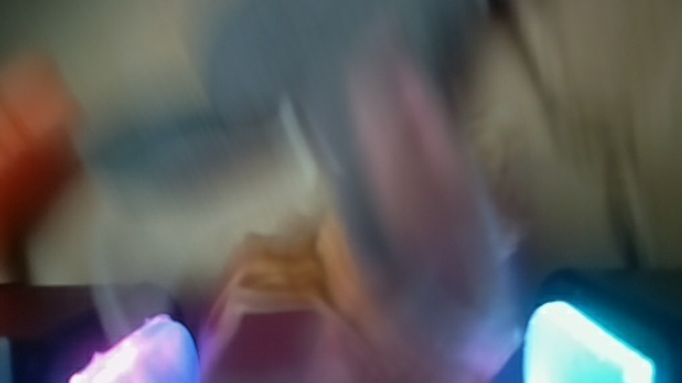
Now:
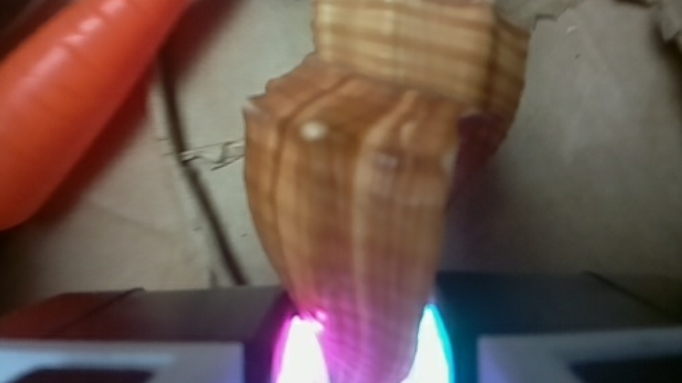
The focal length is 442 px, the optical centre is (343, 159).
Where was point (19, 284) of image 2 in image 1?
out of view
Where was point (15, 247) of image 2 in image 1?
out of view
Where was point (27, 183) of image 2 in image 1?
out of view
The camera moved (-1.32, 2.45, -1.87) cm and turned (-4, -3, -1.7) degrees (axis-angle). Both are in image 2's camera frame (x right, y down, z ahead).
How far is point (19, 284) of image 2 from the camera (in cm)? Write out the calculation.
Same point in image 1: out of view, so can't triangulate
Depth by eye ≈ 12.0 cm
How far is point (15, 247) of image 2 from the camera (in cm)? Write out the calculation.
Same point in image 1: out of view, so can't triangulate
Depth by eye ≈ 12.0 cm
